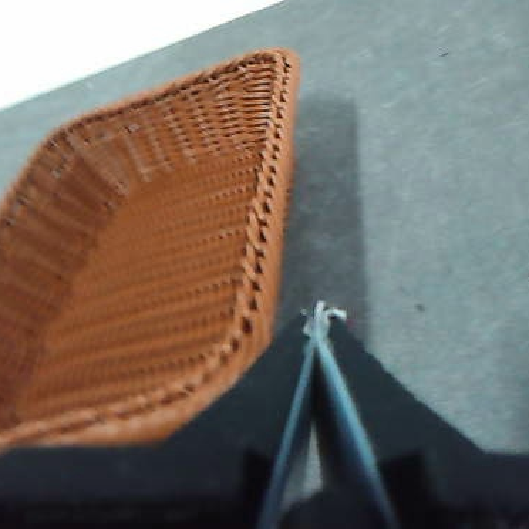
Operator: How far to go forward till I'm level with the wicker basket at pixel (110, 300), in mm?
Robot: 200 millimetres
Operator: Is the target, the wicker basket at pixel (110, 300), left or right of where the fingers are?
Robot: left
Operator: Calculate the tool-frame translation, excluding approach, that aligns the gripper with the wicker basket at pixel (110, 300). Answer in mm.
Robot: 118 millimetres to the left, 109 millimetres down
